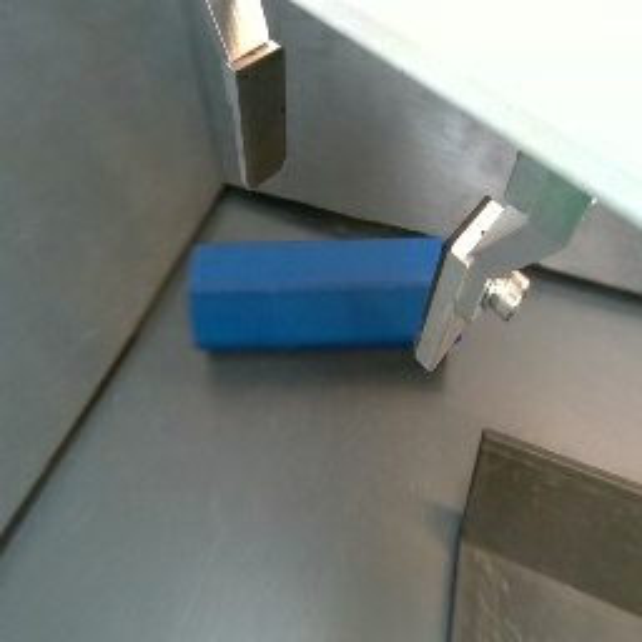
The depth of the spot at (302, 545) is 18.8 cm.
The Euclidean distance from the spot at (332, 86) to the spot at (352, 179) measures 5.3 cm.
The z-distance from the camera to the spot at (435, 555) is 18.3 cm.
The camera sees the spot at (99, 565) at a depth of 18.6 cm.
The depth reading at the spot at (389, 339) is 21.9 cm.
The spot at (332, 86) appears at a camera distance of 28.6 cm.
